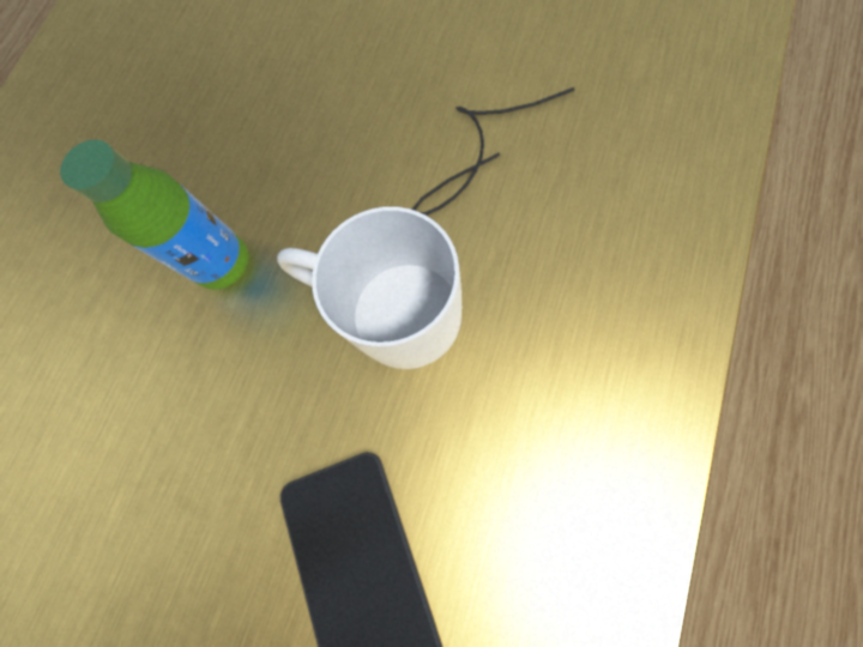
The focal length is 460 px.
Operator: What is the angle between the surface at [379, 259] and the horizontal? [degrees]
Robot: 88
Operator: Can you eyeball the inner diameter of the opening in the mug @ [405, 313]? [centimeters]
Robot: 8
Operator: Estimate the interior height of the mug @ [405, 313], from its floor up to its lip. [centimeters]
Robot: 8
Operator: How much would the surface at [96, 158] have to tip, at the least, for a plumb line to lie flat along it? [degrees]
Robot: 90
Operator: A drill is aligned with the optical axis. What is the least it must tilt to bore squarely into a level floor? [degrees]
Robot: 17
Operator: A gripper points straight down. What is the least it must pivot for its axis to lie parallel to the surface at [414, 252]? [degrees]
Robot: 2
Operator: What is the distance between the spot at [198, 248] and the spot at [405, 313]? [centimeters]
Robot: 14
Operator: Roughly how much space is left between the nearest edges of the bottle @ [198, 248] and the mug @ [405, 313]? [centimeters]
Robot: 5
